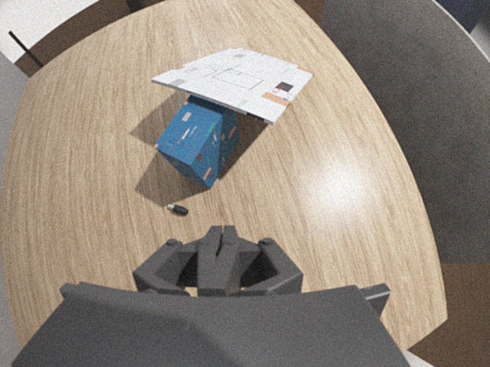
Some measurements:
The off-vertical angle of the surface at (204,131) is 90 deg.
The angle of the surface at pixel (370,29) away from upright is 0 deg.
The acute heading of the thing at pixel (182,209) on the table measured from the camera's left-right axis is 17 deg.
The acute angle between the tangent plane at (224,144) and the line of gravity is 0 deg.
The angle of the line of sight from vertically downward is 16 deg.
